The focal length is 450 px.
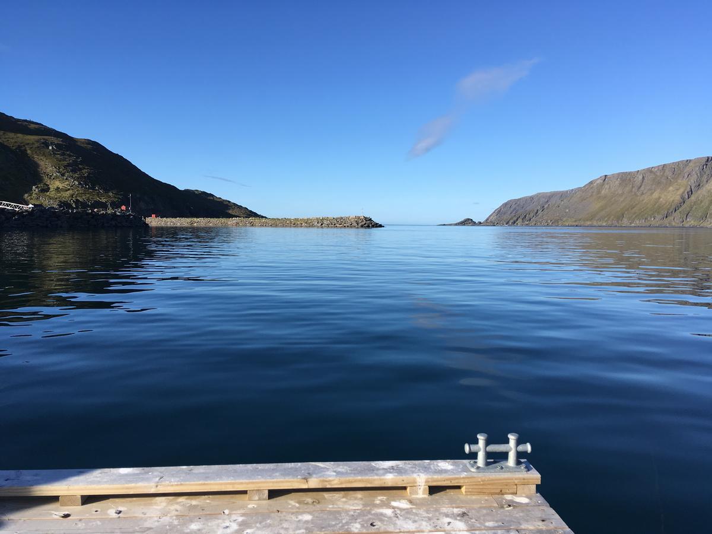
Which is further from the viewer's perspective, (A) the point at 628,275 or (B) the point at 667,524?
(A) the point at 628,275

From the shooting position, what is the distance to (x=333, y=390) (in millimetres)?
7332

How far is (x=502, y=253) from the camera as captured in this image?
43.1m

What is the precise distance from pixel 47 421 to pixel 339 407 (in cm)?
404

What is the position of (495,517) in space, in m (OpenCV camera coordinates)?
(1.18, 2.13, 3.83)

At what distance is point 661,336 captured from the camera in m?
11.2

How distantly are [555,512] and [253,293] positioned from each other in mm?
14353

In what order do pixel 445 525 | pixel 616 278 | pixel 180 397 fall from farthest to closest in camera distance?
pixel 616 278 → pixel 180 397 → pixel 445 525

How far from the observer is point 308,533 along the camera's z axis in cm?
351

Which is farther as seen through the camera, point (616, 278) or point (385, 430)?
point (616, 278)

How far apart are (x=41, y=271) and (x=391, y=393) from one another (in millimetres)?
23125

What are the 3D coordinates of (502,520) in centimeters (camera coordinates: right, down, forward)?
(123, 214, 379)

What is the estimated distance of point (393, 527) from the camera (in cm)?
363

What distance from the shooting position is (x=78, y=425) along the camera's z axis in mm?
6098

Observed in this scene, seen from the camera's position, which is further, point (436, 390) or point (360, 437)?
point (436, 390)

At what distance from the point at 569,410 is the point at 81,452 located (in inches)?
260

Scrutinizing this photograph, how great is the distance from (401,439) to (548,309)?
1045 centimetres

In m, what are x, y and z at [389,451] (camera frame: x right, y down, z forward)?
(0.40, 2.22, 5.41)

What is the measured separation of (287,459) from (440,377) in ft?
11.9

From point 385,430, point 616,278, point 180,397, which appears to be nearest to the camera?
point 385,430

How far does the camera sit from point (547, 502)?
14.4 ft

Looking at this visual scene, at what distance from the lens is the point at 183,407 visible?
6.68 m

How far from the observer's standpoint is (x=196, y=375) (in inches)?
319
